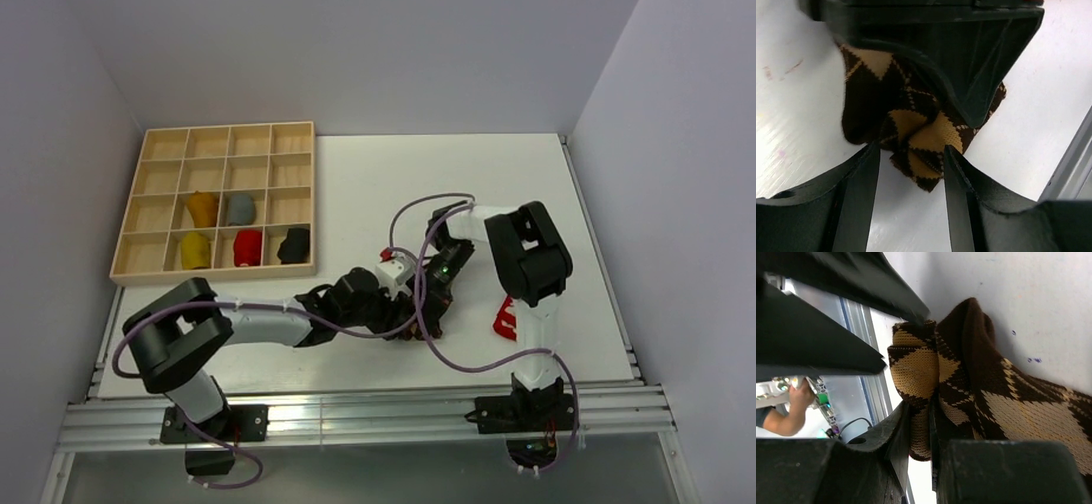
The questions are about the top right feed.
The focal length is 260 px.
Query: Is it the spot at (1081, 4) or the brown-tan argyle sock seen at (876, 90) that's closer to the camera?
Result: The brown-tan argyle sock seen at (876, 90).
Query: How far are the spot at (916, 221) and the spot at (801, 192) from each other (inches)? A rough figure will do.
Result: 5 in.
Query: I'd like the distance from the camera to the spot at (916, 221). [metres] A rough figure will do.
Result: 0.19 m.
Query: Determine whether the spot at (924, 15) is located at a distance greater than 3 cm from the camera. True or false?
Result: True.
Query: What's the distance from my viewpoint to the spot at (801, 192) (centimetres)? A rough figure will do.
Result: 8 cm.
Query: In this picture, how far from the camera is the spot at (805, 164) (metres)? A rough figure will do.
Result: 0.16 m.
